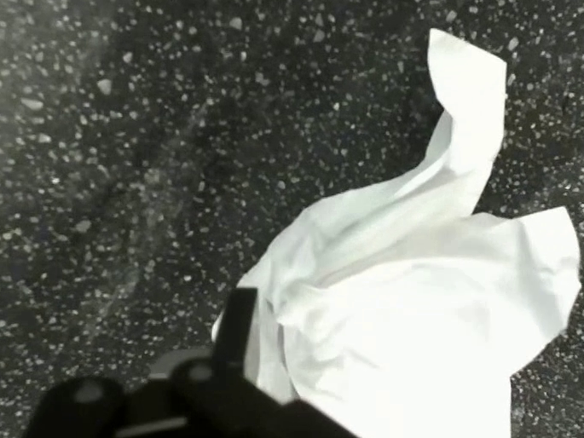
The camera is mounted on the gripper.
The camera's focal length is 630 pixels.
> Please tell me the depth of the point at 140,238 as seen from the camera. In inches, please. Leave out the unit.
8.3
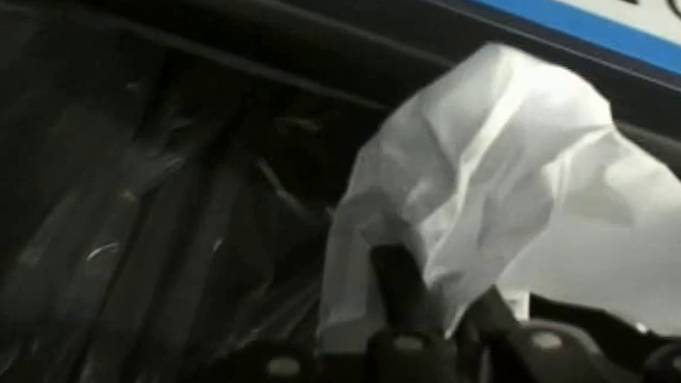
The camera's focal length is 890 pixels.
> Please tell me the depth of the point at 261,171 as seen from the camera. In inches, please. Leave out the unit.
24.5
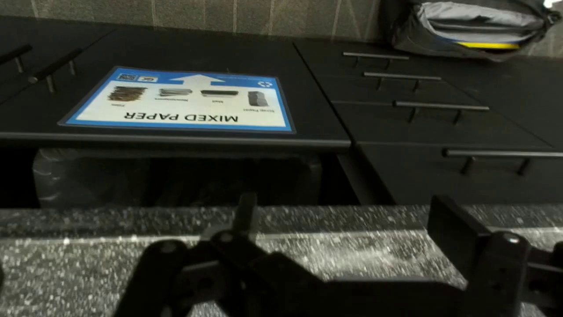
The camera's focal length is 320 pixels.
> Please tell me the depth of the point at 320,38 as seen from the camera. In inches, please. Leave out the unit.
39.7
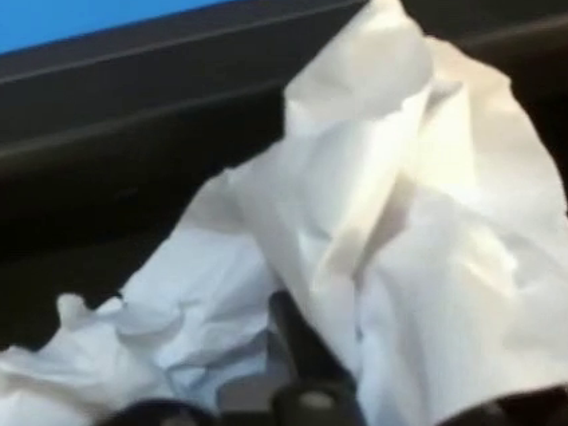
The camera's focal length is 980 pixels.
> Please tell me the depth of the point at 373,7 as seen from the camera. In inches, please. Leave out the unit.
6.0
